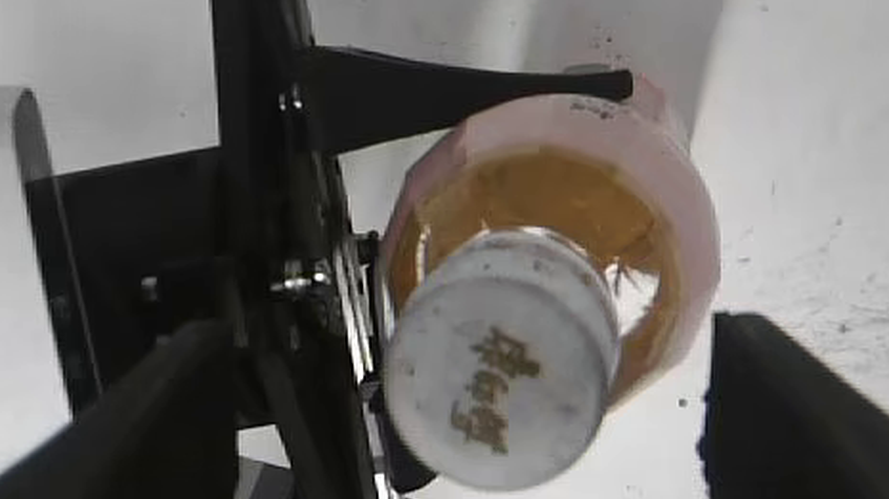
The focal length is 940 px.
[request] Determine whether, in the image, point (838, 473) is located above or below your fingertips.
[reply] Below
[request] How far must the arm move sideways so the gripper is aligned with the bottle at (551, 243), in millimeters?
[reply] Right 11 millimeters
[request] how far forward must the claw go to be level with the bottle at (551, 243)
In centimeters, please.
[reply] 1.5 centimeters
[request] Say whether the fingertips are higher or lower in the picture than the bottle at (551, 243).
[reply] Lower
